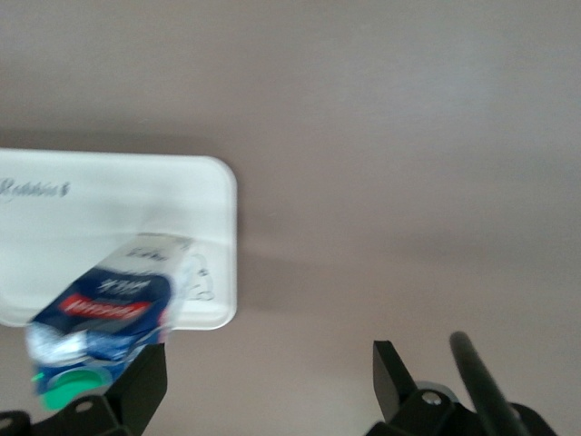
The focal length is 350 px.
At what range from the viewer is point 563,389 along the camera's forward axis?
19.97 inches

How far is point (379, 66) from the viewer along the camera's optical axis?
36.3 centimetres

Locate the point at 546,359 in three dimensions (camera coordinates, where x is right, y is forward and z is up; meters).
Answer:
(0.357, 0.489, -0.196)

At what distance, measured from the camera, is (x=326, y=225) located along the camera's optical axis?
41.6 cm

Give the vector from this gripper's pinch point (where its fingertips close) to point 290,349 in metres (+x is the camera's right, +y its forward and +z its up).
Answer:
(0.007, 0.308, -0.115)

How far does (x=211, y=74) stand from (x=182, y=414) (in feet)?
1.513

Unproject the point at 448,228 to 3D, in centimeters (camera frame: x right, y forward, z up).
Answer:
(18.7, 42.2, -1.1)

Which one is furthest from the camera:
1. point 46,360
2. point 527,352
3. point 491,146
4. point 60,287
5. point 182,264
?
point 527,352

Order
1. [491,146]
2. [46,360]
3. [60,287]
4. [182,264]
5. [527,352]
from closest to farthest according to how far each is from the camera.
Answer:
[46,360], [182,264], [491,146], [60,287], [527,352]

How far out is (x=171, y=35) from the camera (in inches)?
13.77

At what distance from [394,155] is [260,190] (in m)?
0.155

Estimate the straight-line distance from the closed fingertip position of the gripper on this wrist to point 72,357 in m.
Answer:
0.146

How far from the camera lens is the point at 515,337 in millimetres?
476

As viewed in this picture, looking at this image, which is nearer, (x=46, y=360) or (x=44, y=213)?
(x=46, y=360)

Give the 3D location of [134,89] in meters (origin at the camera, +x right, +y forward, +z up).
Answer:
(-0.165, 0.365, 0.136)

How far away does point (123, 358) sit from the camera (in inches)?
9.08

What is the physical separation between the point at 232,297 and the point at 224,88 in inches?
9.58

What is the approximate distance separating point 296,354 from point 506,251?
11.82 inches

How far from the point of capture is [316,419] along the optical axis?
51.2 centimetres

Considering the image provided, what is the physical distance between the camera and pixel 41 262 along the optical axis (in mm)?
423

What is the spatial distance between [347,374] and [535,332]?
262 mm

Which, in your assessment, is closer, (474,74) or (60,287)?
(474,74)

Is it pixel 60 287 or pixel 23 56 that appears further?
pixel 60 287

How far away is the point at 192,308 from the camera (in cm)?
44.2

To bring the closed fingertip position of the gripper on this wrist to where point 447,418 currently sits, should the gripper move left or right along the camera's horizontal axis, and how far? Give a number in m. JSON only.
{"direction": "right", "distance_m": 0.053}

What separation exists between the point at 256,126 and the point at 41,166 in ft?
0.804

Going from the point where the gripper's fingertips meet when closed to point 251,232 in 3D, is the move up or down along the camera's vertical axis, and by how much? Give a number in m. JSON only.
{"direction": "up", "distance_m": 0.044}
